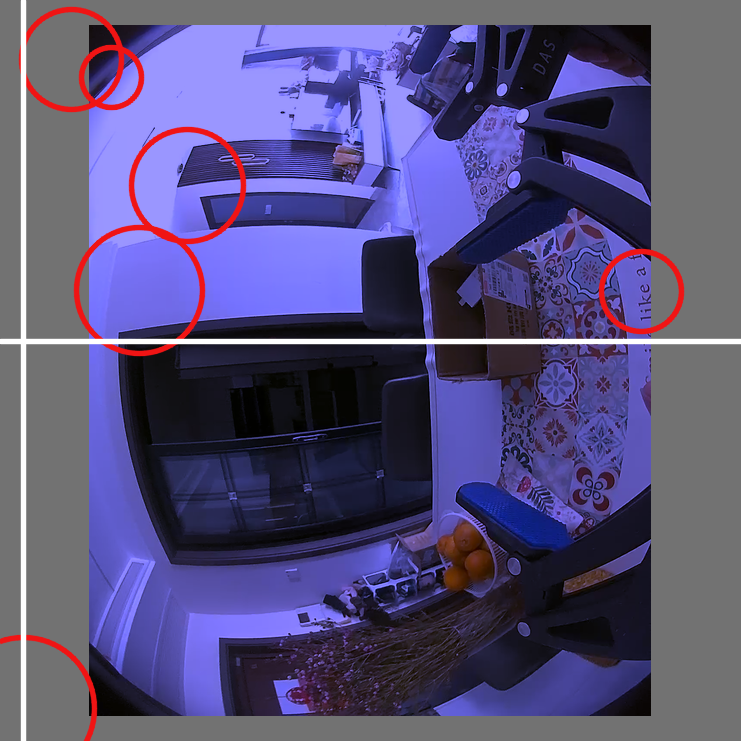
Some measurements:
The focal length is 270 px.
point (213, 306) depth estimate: 49.7 inches.
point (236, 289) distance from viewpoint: 51.8 inches.
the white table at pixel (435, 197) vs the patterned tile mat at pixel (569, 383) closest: The patterned tile mat.
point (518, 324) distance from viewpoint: 16.1 inches.
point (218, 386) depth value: 115.5 inches.
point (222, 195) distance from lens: 81.9 inches.
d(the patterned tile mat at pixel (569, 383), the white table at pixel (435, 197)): 25.5 inches.
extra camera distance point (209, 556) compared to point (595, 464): 33.7 inches.
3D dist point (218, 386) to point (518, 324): 135.7 inches.
